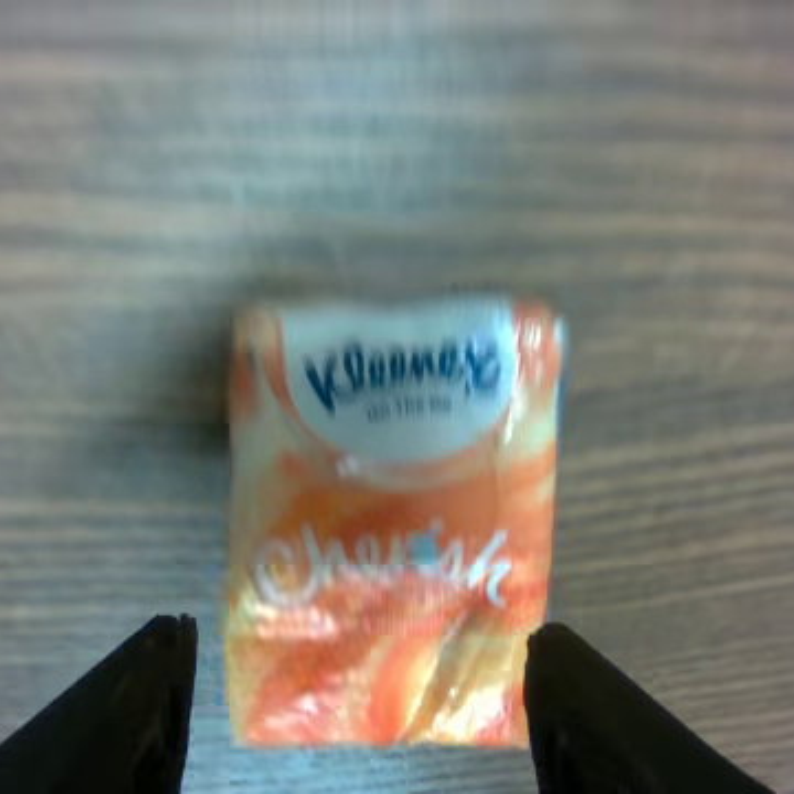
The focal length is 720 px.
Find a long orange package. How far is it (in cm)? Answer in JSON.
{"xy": [393, 398], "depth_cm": 10.9}
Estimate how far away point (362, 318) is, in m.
0.109
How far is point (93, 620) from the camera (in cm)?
13.9
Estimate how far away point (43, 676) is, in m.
0.140
